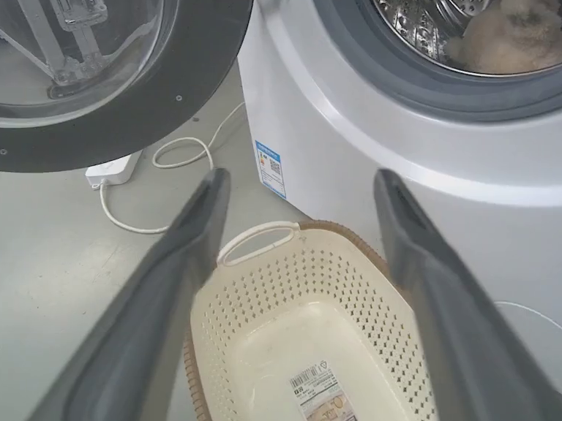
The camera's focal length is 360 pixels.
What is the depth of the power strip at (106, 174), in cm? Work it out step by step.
Actual size ≈ 10.6 cm
Endpoints: (88, 180), (134, 166)
Size in the image = sqrt((134 - 88)^2 + (180 - 166)^2) = 48 px
Distance = focal length * actual size / size in the image = 360 * 10.6 / 48 = 79.5 cm
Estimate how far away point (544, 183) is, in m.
0.31
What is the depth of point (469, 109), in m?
0.34
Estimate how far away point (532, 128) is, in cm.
30.5
